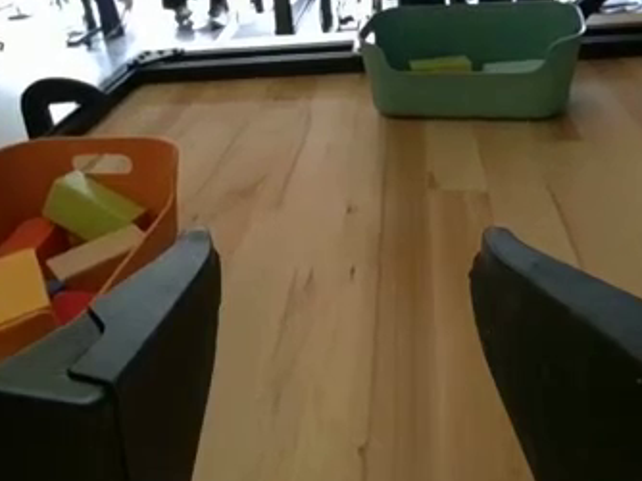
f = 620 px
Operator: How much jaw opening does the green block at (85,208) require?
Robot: 0.036 meters
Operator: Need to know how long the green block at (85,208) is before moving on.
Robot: 0.052 meters
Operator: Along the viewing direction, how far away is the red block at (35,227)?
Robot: 0.414 meters
